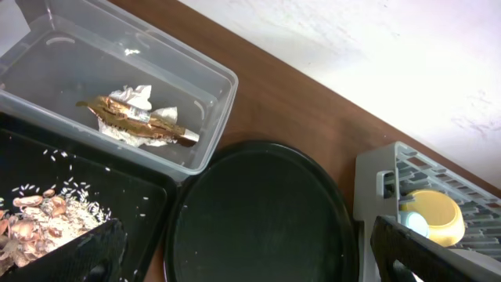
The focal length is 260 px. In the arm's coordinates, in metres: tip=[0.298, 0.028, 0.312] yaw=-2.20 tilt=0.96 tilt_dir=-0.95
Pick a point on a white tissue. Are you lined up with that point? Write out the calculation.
White tissue: at (137, 97)
Spot straight below the gripper: (157, 249)
Offset right in the picture ≈ -0.067 m
Offset up in the picture ≈ 0.209 m
Picture right, in the arm's axes = (cos(yaw), sin(yaw)) = (cos(-2.20), sin(-2.20)) = (-0.589, -0.808)
Picture up, in the arm's axes = (-sin(yaw), cos(yaw)) = (0.808, -0.589)
Move = offset right · picture right + offset up · picture up = -0.067 · (-0.589, -0.808) + 0.209 · (0.808, -0.589) = (0.208, -0.069) m
New position = tip + move = (0.298, 0.028) + (0.208, -0.069) = (0.506, -0.041) m
Distance to move = √(0.208² + (-0.069)²) = 0.219 m
Lined up (within 0.02 m)? 0.219 ≥ 0.02, so no
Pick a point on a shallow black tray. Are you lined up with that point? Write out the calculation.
Shallow black tray: at (102, 184)
Spot straight below the gripper: (157, 249)
Offset right in the picture ≈ -0.089 m
Offset up in the picture ≈ 0.085 m
Picture right, in the arm's axes = (cos(yaw), sin(yaw)) = (cos(-2.20), sin(-2.20)) = (-0.589, -0.808)
Picture up, in the arm's axes = (-sin(yaw), cos(yaw)) = (0.808, -0.589)
Move = offset right · picture right + offset up · picture up = -0.089 · (-0.589, -0.808) + 0.085 · (0.808, -0.589) = (0.121, 0.022) m
New position = tip + move = (0.298, 0.028) + (0.121, 0.022) = (0.419, 0.050) m
Distance to move = √(0.121² + 0.022²) = 0.123 m
Lined up (within 0.02 m)? 0.123 ≥ 0.02, so no
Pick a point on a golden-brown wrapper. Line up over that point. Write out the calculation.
Golden-brown wrapper: at (142, 124)
Spot straight below the gripper: (157, 249)
Offset right in the picture ≈ -0.053 m
Offset up in the picture ≈ 0.169 m
Picture right, in the arm's axes = (cos(yaw), sin(yaw)) = (cos(-2.20), sin(-2.20)) = (-0.589, -0.808)
Picture up, in the arm's axes = (-sin(yaw), cos(yaw)) = (0.808, -0.589)
Move = offset right · picture right + offset up · picture up = -0.053 · (-0.589, -0.808) + 0.169 · (0.808, -0.589) = (0.168, -0.057) m
New position = tip + move = (0.298, 0.028) + (0.168, -0.057) = (0.466, -0.029) m
Distance to move = √(0.168² + (-0.057)²) = 0.177 m
Lined up before moving (within 0.02 m)? 0.177 ≥ 0.02, so no
